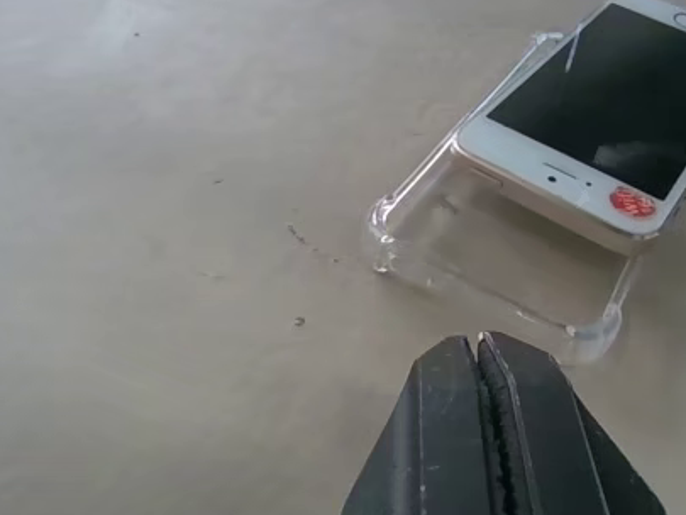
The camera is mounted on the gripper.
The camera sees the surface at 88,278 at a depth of 149 mm.
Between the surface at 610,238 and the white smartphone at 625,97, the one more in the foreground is the surface at 610,238.
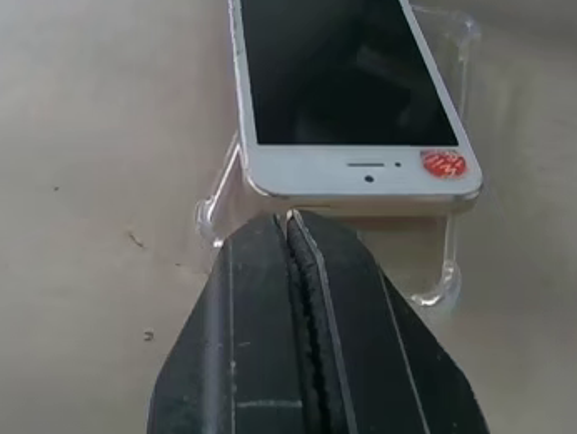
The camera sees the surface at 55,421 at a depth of 120 mm.
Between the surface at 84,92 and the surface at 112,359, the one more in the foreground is the surface at 112,359.
